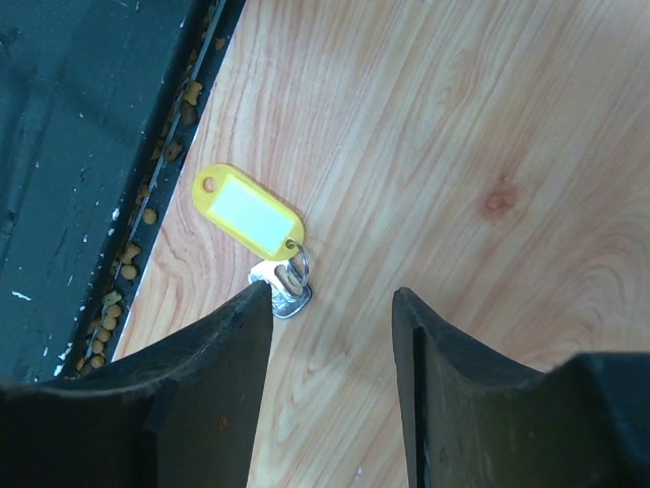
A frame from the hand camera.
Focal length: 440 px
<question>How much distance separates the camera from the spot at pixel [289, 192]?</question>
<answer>approximately 0.169 m</answer>
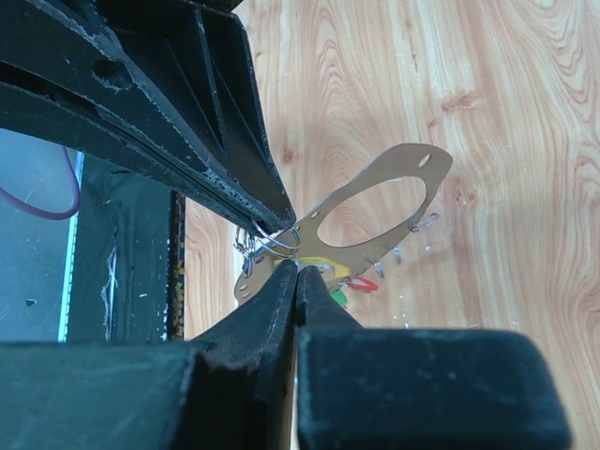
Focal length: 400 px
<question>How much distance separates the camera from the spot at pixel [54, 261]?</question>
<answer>approximately 0.456 m</answer>
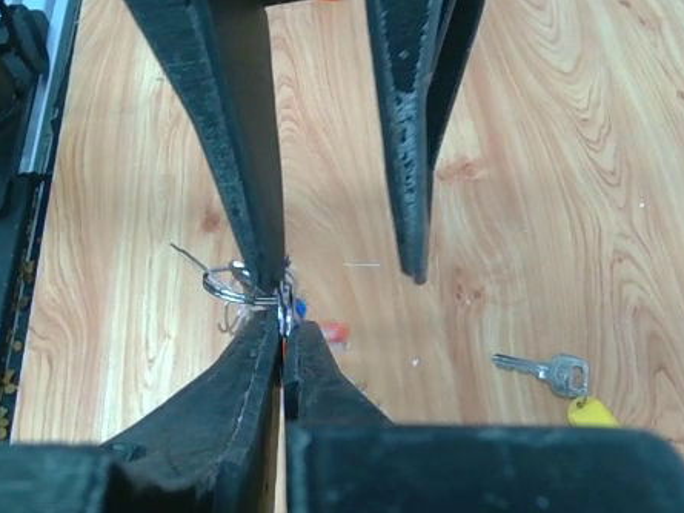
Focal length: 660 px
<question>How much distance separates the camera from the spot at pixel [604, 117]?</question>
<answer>approximately 0.468 m</answer>
